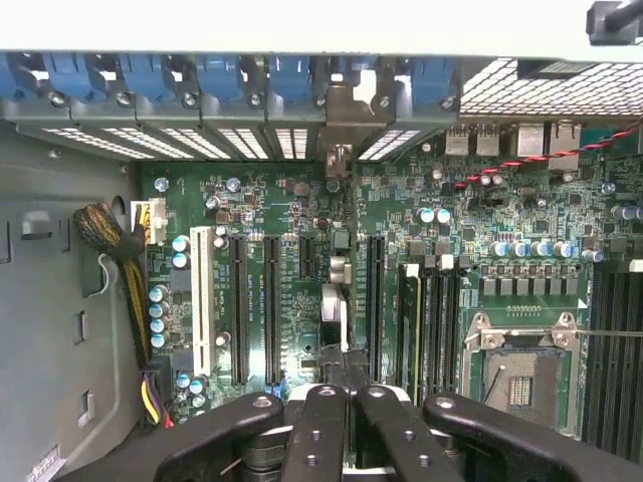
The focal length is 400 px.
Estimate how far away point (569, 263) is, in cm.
24.5
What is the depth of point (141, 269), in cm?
22.2
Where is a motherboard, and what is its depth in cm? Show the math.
Pixel: (458, 261)
Edge pixels: (149, 279), (593, 294)
Apparent size = √((593 − 149)² + (294 − 279)²) = 444 px
Physical size ≈ 27.4 cm
Distance = focal length × physical size ÷ apparent size = 400 × 27.4 ÷ 444 = 24.7 cm
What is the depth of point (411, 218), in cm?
23.8
